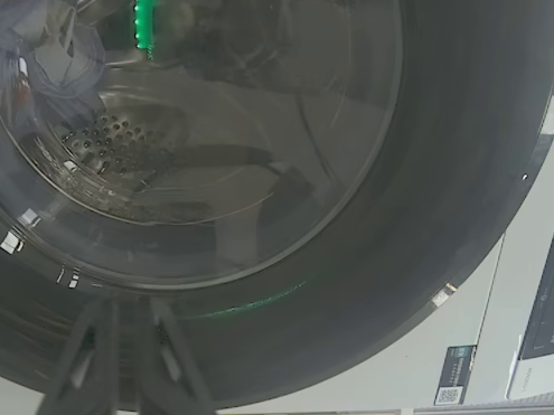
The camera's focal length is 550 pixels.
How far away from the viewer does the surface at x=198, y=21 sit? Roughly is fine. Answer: about 15 inches
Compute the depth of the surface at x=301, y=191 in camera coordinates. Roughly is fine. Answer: about 16 inches
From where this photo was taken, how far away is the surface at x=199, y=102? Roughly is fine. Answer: about 16 inches
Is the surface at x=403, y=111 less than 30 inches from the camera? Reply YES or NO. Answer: YES
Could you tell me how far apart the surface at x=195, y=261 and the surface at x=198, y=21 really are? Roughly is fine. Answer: about 7 inches
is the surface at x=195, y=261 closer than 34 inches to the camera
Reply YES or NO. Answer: YES
